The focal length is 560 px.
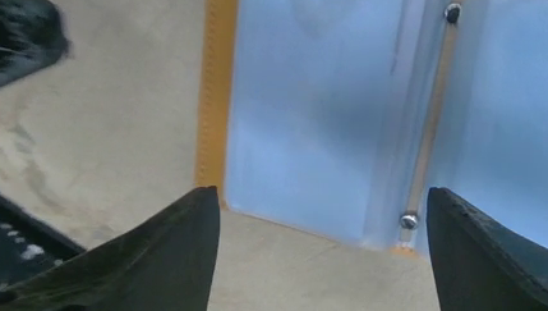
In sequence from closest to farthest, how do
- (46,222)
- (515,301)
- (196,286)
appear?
(515,301), (196,286), (46,222)

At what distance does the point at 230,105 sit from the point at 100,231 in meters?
0.10

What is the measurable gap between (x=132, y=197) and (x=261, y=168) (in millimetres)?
68

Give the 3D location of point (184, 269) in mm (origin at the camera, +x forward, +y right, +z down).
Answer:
(113, -17, 22)

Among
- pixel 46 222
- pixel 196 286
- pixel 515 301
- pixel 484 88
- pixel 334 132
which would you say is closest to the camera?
pixel 515 301

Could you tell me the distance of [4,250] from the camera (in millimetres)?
274

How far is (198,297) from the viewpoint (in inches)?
4.93

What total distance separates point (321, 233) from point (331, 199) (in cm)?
1.9

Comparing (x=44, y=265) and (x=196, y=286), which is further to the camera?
(x=44, y=265)

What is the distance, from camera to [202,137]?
208 millimetres

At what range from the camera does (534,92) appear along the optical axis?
15.5cm

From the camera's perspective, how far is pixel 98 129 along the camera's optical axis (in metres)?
0.23

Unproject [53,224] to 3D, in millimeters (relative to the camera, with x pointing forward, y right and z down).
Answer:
(261, -98, 30)

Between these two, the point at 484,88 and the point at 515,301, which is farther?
the point at 484,88

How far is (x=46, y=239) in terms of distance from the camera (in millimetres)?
267

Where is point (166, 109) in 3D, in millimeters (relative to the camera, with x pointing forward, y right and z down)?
(214, -40, -18)

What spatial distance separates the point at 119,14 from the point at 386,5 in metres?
0.10

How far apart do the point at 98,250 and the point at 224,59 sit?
0.342 ft

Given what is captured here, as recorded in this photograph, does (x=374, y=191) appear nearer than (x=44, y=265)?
Yes

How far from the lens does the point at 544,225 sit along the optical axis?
0.17 meters

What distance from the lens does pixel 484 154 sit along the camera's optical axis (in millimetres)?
167

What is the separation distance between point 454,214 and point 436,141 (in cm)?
5.9

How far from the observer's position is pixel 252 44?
0.19 metres
